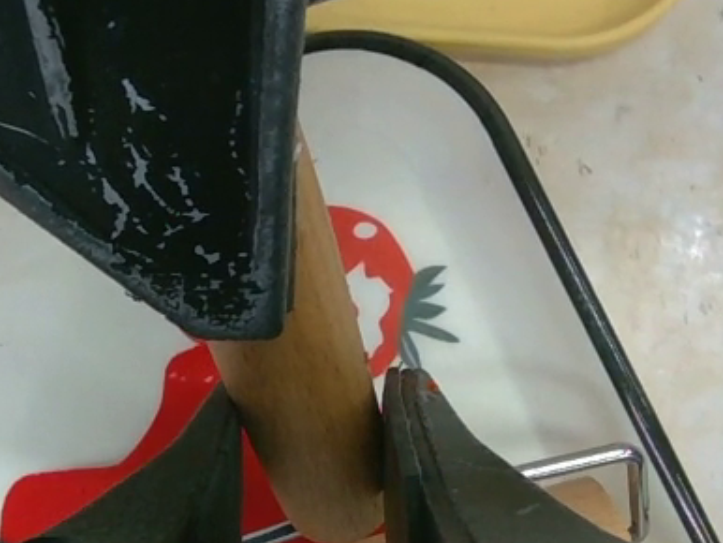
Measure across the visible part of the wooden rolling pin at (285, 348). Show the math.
Physical size ≈ 2.3 cm
Endpoints: (218, 366), (358, 329)
Apparent size = √((358 − 218)² + (366 − 329)²) = 145 px
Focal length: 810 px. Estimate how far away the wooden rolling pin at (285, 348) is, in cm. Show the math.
Depth = focal length × physical size ÷ apparent size = 810 × 2.3 ÷ 145 = 12.8 cm
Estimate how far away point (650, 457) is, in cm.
18.1
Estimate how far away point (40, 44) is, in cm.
7.9
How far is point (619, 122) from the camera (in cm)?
20.5
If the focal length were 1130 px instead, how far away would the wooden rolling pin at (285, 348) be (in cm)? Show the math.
Depth = focal length × physical size ÷ apparent size = 1130 × 2.3 ÷ 145 = 17.9 cm
